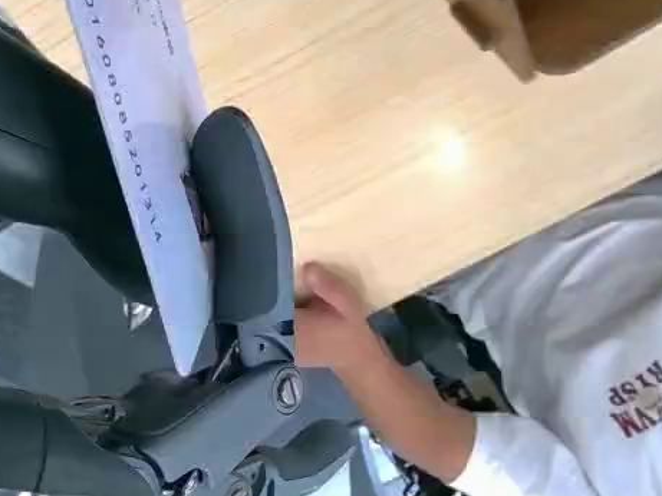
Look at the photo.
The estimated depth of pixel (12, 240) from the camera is 134.1 cm.
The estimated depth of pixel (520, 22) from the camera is 20.1 cm.
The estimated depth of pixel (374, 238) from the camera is 52.4 cm.
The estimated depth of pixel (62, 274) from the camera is 126.5 cm.
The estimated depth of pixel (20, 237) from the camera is 134.5 cm.
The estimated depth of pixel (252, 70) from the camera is 33.3 cm.
